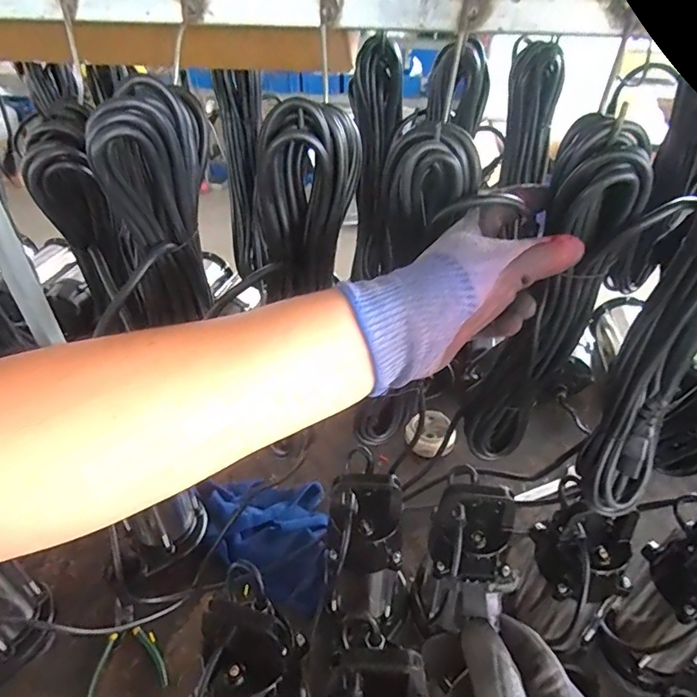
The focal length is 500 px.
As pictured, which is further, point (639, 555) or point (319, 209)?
point (639, 555)

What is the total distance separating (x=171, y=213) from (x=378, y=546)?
406mm

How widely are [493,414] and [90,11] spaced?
0.48m

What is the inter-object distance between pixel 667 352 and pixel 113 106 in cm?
41.9

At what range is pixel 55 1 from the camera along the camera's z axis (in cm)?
37.8

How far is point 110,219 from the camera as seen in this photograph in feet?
1.37

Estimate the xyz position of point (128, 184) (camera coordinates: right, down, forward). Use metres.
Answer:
(-0.149, -0.111, 0.338)

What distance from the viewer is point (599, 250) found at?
0.35m

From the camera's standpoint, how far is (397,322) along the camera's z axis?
0.897 ft

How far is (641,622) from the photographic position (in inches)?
24.58

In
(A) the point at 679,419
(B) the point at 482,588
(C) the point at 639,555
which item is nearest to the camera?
(B) the point at 482,588

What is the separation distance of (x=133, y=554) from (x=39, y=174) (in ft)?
1.88

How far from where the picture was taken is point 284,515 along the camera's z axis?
0.83m

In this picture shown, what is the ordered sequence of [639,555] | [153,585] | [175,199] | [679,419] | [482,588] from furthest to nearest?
1. [153,585]
2. [639,555]
3. [679,419]
4. [175,199]
5. [482,588]

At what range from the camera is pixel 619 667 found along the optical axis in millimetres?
642

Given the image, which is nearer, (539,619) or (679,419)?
(679,419)

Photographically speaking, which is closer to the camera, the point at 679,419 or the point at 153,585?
the point at 679,419

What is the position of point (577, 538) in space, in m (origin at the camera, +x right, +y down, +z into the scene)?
(0.250, 0.207, 0.542)

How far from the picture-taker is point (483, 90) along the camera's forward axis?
2.127 feet

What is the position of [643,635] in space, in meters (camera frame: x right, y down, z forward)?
(0.367, 0.356, 0.619)

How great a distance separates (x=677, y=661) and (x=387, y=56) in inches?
32.76

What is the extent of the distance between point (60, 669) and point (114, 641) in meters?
0.07

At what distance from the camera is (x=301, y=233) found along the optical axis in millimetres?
390
